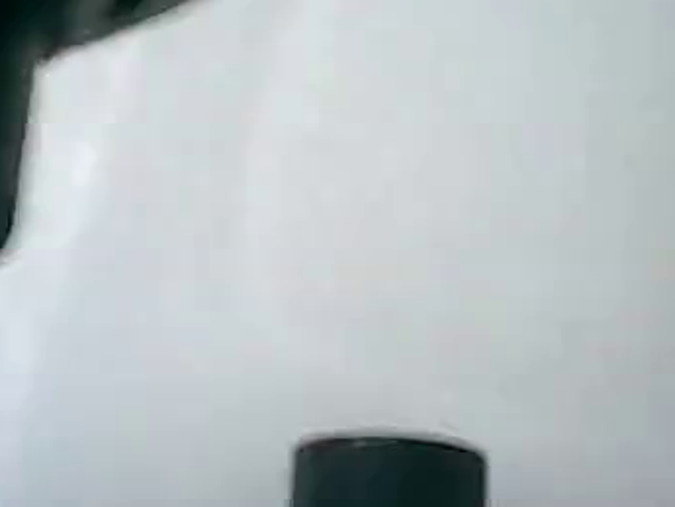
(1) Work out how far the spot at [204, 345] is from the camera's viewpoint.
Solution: 21.0cm from the camera.
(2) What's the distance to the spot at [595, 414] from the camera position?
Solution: 21.7cm, roughly.
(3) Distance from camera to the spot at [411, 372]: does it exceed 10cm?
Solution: Yes
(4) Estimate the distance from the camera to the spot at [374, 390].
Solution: Estimated at 21.3cm.
